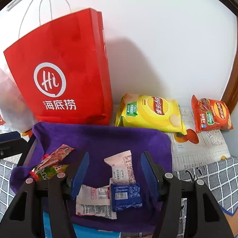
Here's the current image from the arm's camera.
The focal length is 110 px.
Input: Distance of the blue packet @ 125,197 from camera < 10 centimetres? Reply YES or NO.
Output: NO
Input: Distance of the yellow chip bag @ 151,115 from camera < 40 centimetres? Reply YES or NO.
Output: YES
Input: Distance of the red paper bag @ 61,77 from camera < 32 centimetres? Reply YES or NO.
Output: YES
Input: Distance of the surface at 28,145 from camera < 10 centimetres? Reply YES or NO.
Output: NO
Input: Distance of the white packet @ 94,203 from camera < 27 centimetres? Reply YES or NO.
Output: YES
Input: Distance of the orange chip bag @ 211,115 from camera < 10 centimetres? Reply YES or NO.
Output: NO
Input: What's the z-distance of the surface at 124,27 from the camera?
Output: ~22.0 centimetres
